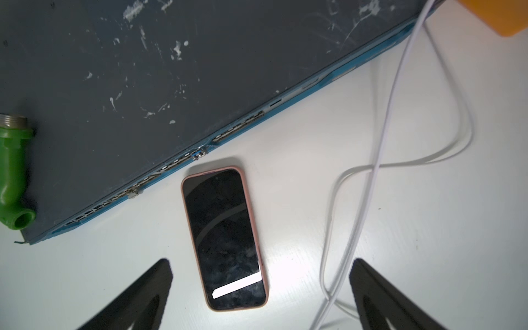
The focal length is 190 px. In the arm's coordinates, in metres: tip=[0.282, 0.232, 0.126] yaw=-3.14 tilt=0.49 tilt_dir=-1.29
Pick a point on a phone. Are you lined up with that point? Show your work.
Phone: at (222, 227)
Where the gripper would land: (275, 211)
Error right in the picture ≈ -0.059 m
Error up in the picture ≈ -0.018 m
Picture right, in the arm's axes = (cos(yaw), sin(yaw)) = (cos(-3.14), sin(-3.14)) = (-1.000, -0.002)
Picture up, in the arm's axes = (-sin(yaw), cos(yaw)) = (0.002, -1.000)
Move = error right × picture right + error up × picture up = -0.059 × (-1.000, -0.002) + (-0.018) × (0.002, -1.000) = (0.059, 0.018) m
New position = tip + move = (0.282, 0.232) + (0.059, 0.018) = (0.341, 0.250) m
Length of the move = √(0.059² + 0.018²) = 0.062 m
Lined up (within 0.02 m)? 0.062 ≥ 0.02, so no
